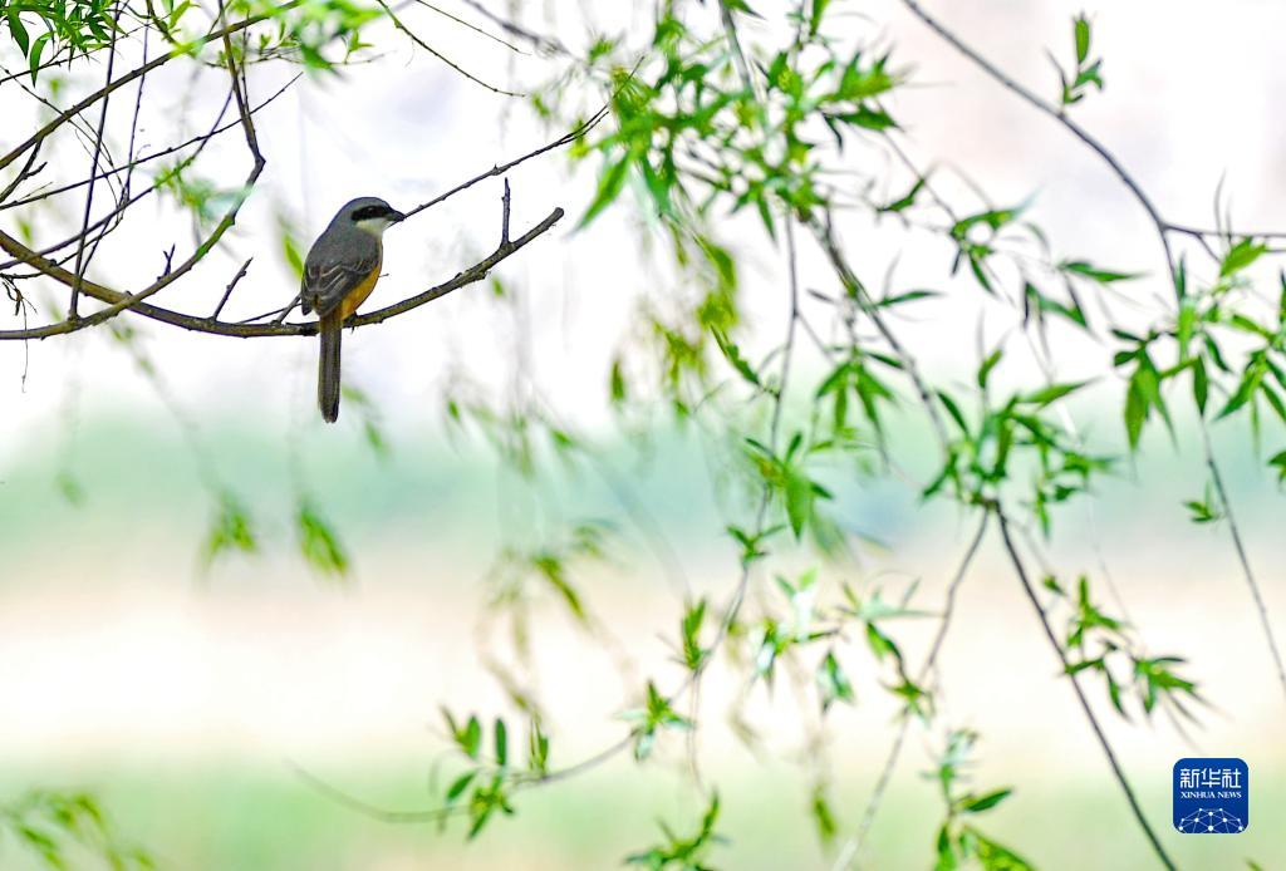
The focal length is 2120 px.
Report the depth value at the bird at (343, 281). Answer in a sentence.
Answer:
The camera sees the bird at (343, 281) at a depth of 1.98 m.
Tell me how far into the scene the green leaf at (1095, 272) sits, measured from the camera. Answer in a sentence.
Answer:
The green leaf at (1095, 272) sits 1.61 m from the camera.
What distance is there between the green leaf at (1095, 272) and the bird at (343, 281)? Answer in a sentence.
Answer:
The vector from the green leaf at (1095, 272) to the bird at (343, 281) has a length of 0.73 m.
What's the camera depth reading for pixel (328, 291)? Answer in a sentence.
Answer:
The camera sees pixel (328, 291) at a depth of 1.97 m.
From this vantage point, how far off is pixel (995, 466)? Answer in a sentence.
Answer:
The distance between the lens and pixel (995, 466) is 1.59 m.
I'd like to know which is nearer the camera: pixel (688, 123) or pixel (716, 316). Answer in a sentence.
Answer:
Checking pixel (688, 123) against pixel (716, 316), the one with less depth is pixel (688, 123).
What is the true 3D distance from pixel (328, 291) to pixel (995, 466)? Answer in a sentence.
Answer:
A string stretched from pixel (328, 291) to pixel (995, 466) would measure 0.69 m.
